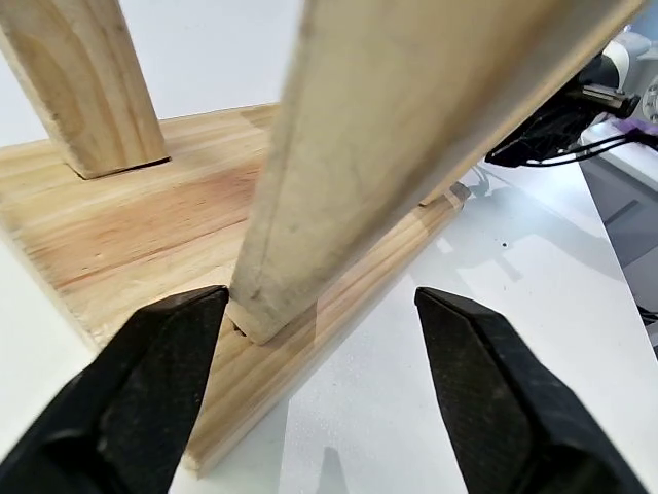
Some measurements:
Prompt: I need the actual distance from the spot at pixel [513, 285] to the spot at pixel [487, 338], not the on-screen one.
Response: roughly 19.9 centimetres

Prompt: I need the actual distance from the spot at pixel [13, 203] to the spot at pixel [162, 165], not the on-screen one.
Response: roughly 6.2 centimetres

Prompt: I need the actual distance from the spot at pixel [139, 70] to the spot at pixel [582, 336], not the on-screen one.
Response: roughly 30.4 centimetres

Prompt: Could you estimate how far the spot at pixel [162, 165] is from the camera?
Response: roughly 16.2 centimetres

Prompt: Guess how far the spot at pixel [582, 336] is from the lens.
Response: roughly 22.4 centimetres

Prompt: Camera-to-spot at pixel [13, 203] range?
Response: roughly 12.6 centimetres

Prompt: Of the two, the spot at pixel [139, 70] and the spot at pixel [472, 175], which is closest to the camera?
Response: the spot at pixel [139, 70]

